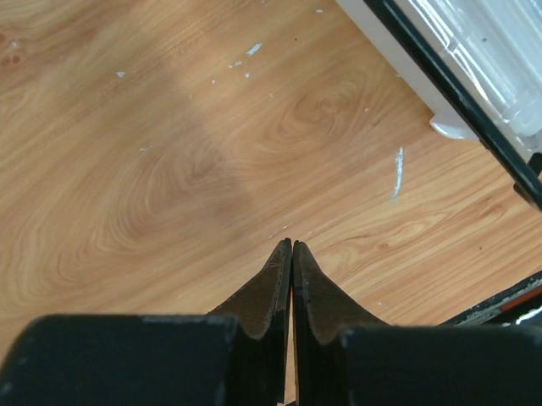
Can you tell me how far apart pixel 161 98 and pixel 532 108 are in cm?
16.9

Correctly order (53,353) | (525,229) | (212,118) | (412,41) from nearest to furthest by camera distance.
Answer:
(53,353), (412,41), (212,118), (525,229)

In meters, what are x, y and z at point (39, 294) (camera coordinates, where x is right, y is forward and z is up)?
(-0.141, 0.231, -0.056)

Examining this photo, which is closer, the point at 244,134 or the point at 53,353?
the point at 53,353

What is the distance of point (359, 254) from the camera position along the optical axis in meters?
0.225

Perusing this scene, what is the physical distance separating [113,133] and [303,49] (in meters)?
0.111

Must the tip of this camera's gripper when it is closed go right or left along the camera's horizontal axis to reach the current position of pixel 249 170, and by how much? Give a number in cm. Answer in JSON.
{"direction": "left", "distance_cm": 2.0}

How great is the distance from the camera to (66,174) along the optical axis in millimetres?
209

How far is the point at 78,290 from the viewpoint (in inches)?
9.06

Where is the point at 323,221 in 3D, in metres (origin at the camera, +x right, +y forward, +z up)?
(0.032, 0.219, -0.011)

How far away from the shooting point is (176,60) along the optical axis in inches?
7.58

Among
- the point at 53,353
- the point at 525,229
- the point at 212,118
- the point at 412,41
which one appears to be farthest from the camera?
the point at 525,229

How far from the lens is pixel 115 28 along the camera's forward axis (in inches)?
7.39

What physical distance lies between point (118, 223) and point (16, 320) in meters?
0.095

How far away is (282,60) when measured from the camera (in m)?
0.193

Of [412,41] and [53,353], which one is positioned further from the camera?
[412,41]

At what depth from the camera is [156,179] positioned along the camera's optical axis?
0.211 metres

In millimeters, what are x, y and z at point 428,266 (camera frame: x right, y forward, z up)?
(101, 228, -41)

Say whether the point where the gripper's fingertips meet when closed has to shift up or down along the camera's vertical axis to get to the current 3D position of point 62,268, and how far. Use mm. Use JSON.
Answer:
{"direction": "down", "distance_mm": 20}

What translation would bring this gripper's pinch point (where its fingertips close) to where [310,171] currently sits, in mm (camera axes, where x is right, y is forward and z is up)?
(14, 61, 37)

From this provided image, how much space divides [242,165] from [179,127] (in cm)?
4.0

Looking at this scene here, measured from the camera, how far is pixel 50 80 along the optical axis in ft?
0.639

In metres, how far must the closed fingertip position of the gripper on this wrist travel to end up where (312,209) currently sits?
0.071

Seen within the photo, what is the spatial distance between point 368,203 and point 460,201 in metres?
0.057

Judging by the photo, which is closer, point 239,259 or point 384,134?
point 384,134

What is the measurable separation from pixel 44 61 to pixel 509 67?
0.207 metres

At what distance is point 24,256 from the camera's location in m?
0.223
